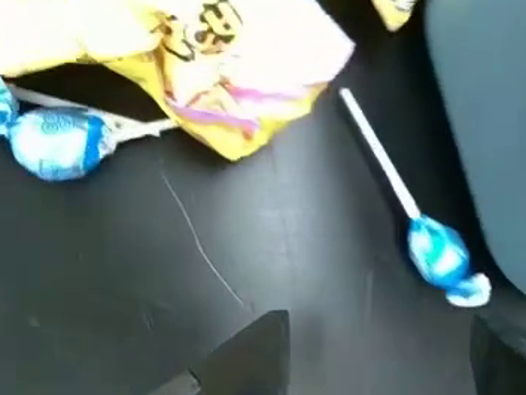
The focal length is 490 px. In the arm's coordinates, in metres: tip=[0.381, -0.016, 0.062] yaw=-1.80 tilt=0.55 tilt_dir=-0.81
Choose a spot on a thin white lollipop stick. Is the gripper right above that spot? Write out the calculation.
Thin white lollipop stick: pixel (401, 190)
Going straight down, the gripper lands at: (307, 317)
Gap right in the picture ≈ 0.032 m
Gap up in the picture ≈ 0.045 m
Picture right, in the arm's axes = (cos(yaw), sin(yaw)) = (cos(-1.80), sin(-1.80)) = (-0.227, -0.974)
Picture up, in the arm's axes = (-sin(yaw), cos(yaw)) = (0.974, -0.227)
Move = gap right × picture right + gap up × picture up = 0.032 × (-0.227, -0.974) + 0.045 × (0.974, -0.227) = (0.037, -0.041) m
New position = tip + move = (0.381, -0.016) + (0.037, -0.041) = (0.418, -0.057) m
Length of the move = √(0.037² + (-0.041)²) = 0.055 m
Lined up (within 0.02 m)? 0.055 ≥ 0.02, so no
